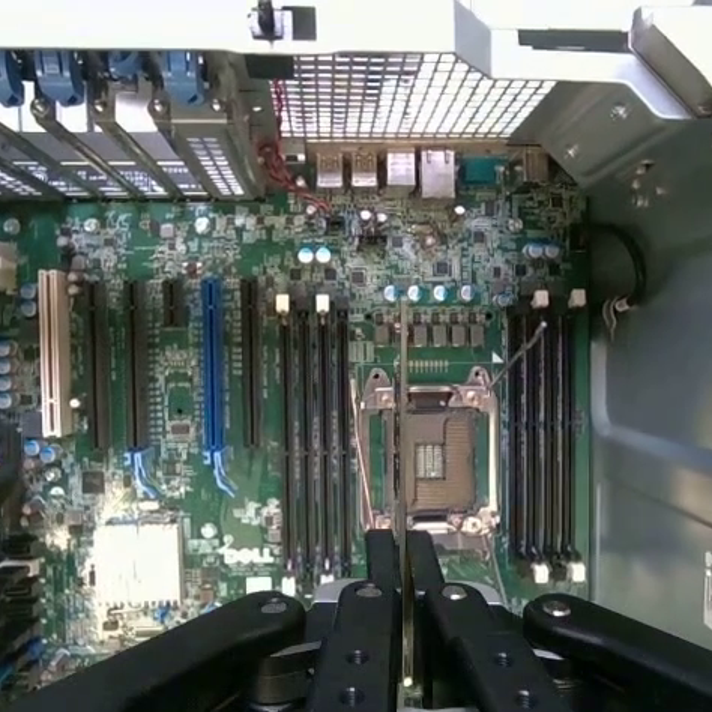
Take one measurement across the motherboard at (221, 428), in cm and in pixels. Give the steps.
Physical size ≈ 30.5 cm
Edge pixels: (22, 444), (587, 399)
Size in the image = √((587 - 22)² + (444 - 399)²) = 567 px
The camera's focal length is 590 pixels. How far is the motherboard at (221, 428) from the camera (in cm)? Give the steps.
Distance = focal length · physical size / size in the image = 590 · 30.5 / 567 = 31.7 cm
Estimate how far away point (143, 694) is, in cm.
7.7
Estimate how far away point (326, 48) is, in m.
0.169
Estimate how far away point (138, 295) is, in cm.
30.8
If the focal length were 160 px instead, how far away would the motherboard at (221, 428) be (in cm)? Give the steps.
Distance = focal length · physical size / size in the image = 160 · 30.5 / 567 = 8.6 cm
